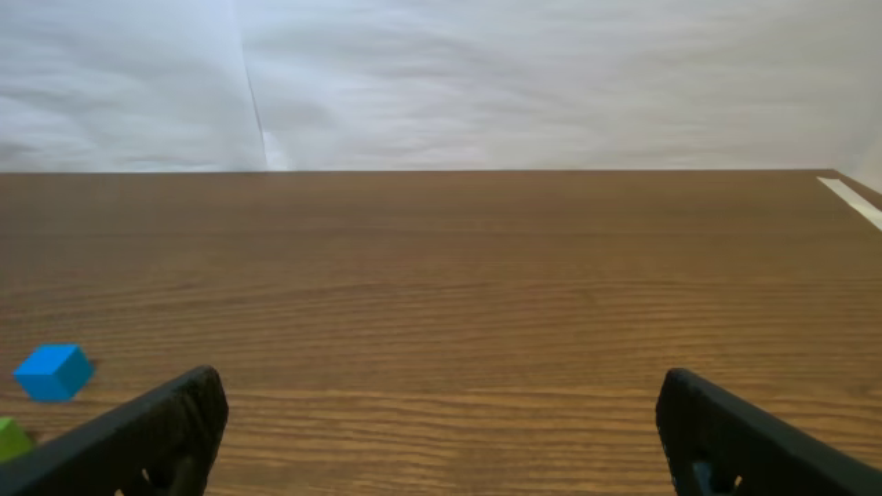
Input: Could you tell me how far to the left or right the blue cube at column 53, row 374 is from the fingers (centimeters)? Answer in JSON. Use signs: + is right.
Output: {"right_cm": -25.6}
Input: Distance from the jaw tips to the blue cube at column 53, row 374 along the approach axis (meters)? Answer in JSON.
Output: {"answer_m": 0.143}
